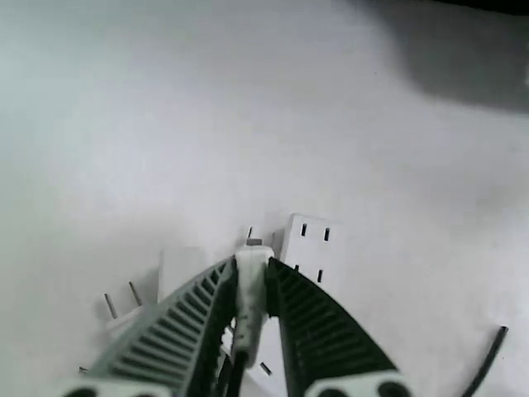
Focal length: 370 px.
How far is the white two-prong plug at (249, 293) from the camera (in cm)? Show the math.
Physical size ≈ 3.7 cm
Opposite edges: (243, 351), (255, 244)
Apparent size = √((255 − 243)² + (351 − 244)²) = 108 px
Depth = focal length × physical size ÷ apparent size = 370 × 3.7 ÷ 108 = 12.7 cm
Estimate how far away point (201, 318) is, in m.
0.098
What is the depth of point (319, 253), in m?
0.183
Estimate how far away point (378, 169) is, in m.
0.219
